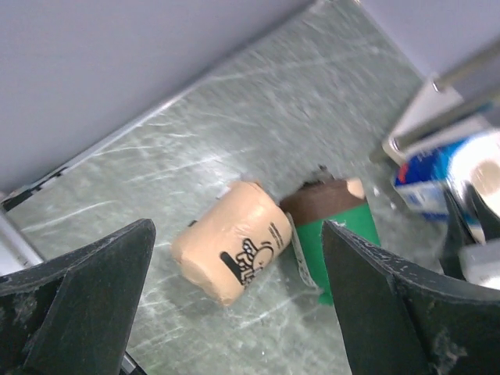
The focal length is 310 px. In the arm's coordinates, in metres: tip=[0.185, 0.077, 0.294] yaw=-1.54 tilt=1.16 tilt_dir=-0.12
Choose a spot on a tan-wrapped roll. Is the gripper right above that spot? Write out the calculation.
Tan-wrapped roll: at (237, 238)
Spot straight below the gripper: (198, 251)
Error right in the image ≈ 0.039 m
Error up in the image ≈ 0.015 m
Image right, in the arm's axes = (cos(yaw), sin(yaw)) = (cos(-1.54), sin(-1.54)) = (0.031, -1.000)
Image up, in the arm's axes = (-sin(yaw), cos(yaw)) = (1.000, 0.031)
Move = error right × image right + error up × image up = 0.039 × (0.031, -1.000) + 0.015 × (1.000, 0.031) = (0.016, -0.039) m
New position = tip + move = (0.185, 0.077) + (0.016, -0.039) = (0.201, 0.038) m
Length of the move = √(0.016² + (-0.039)²) = 0.042 m
Lined up (within 0.02 m)? 0.042 ≥ 0.02, so no
